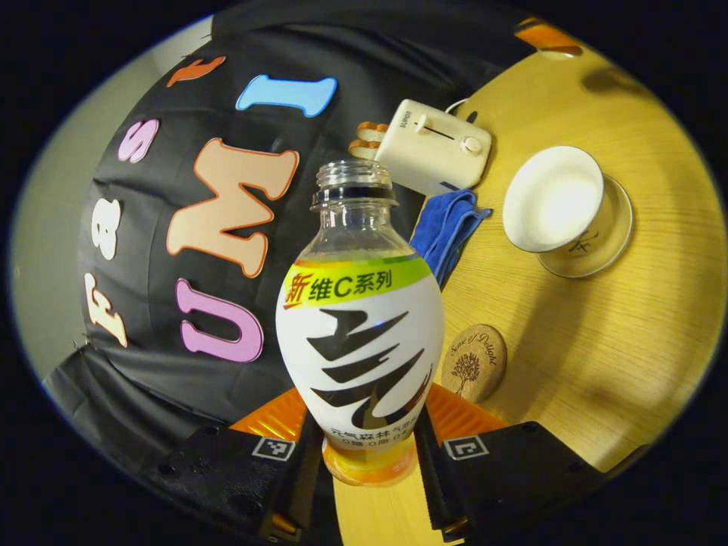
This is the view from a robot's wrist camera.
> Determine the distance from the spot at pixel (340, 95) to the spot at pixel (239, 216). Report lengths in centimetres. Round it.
49 centimetres
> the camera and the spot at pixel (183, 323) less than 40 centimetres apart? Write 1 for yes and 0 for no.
0
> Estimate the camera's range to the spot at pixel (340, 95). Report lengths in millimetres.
524 millimetres
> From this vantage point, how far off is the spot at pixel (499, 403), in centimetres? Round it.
17 centimetres
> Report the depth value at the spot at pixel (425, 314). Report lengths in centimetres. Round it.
7 centimetres
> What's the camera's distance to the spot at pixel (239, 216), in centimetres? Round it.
58 centimetres
